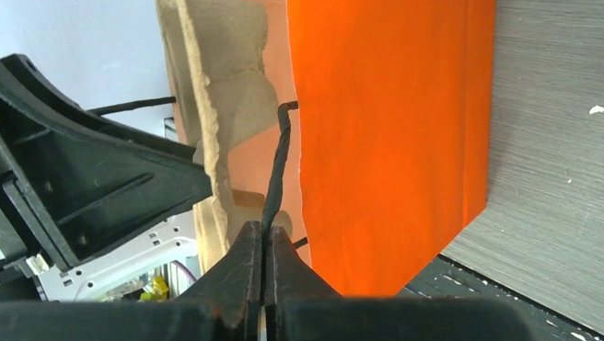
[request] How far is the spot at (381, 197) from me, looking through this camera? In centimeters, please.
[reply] 25.1 cm
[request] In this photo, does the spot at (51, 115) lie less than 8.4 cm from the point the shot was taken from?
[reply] no
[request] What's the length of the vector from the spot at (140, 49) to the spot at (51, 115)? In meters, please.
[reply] 0.609 m
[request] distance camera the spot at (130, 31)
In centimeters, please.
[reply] 68.7 cm
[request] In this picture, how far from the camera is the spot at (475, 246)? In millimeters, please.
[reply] 436 mm
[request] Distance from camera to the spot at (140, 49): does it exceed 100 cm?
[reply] no
